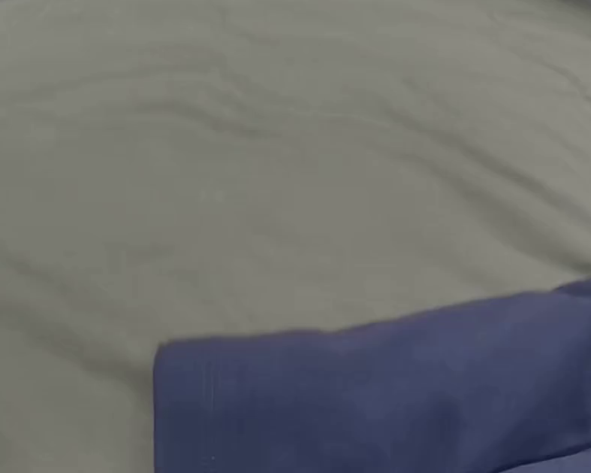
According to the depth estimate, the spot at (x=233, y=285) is 17.0 cm from the camera.
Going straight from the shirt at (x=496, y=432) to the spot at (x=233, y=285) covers 11.4 cm.
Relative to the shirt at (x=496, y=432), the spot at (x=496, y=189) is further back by 9.9 cm.
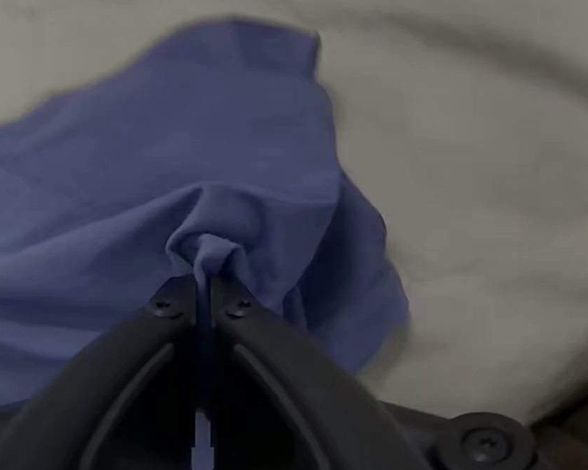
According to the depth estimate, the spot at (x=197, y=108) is 17.3 cm from the camera.
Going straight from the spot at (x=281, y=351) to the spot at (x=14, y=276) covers 12.4 cm.
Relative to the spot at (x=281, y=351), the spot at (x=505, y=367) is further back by 6.6 cm.
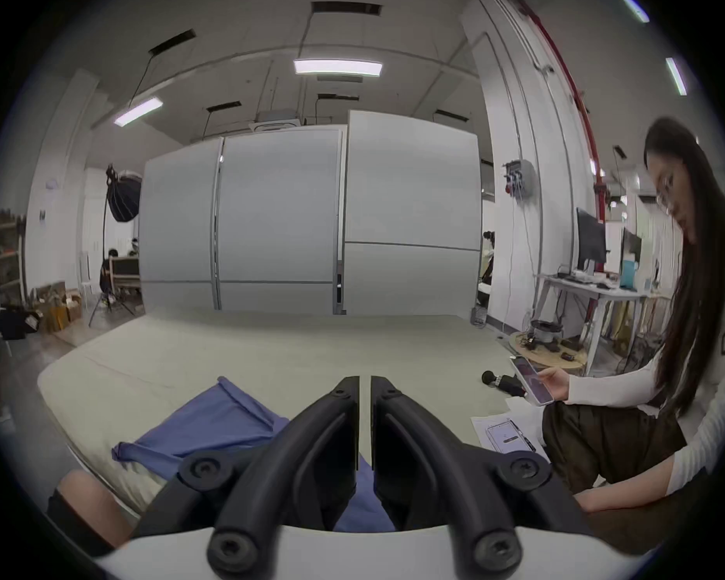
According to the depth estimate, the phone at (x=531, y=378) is 38.7 cm from the camera.
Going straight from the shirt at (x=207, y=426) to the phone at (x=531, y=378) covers 76.9 cm.
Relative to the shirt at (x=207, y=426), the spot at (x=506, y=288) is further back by 178.3 cm.
